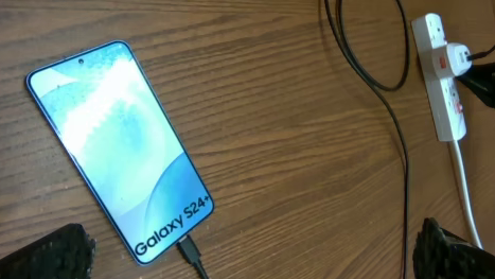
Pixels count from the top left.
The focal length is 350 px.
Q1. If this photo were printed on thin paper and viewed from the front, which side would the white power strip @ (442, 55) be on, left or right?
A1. right

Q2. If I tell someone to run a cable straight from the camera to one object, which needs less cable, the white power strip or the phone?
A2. the phone

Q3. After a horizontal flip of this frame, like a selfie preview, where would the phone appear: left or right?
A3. right

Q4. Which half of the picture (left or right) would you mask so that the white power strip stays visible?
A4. left

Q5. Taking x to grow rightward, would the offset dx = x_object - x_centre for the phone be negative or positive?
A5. negative

